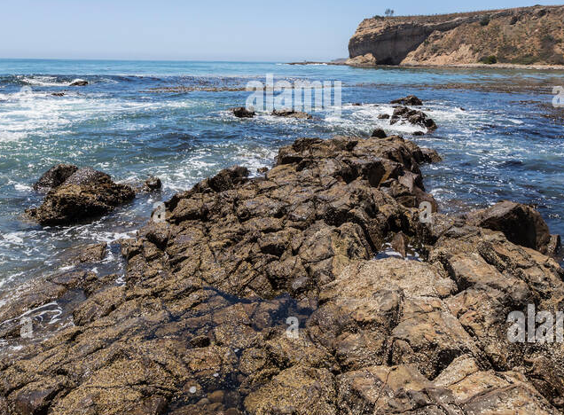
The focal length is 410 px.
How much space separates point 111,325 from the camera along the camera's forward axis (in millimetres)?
6508

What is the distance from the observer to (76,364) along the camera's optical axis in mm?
5331

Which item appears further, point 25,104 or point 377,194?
point 25,104

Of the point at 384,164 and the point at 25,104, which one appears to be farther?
the point at 25,104

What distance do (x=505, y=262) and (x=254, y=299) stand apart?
4.19 metres

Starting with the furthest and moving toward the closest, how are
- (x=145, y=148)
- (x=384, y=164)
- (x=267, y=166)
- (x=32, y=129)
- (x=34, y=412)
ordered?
(x=32, y=129) > (x=145, y=148) > (x=267, y=166) > (x=384, y=164) > (x=34, y=412)

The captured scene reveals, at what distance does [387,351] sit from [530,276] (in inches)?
113

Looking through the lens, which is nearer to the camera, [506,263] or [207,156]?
[506,263]

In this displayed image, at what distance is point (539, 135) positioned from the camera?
21581 millimetres

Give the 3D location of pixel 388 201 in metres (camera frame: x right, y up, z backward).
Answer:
(2.73, 0.27, -10.48)

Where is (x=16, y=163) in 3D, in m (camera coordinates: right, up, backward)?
(-10.80, 2.00, -17.01)

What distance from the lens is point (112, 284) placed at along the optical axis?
27.9 feet

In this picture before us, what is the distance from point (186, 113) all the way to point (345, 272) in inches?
1087

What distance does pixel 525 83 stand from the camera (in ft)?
169

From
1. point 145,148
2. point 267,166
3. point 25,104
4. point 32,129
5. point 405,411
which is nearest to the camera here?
point 405,411

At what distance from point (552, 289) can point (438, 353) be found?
7.95 ft

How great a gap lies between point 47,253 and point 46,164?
8.58 metres

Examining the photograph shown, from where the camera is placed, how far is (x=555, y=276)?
21.6 ft

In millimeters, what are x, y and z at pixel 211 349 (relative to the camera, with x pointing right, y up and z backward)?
(-903, -1757, -5788)

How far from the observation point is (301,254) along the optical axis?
8.00m

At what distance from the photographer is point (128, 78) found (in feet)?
237

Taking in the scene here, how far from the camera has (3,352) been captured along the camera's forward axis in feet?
21.9

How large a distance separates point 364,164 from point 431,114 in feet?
67.3
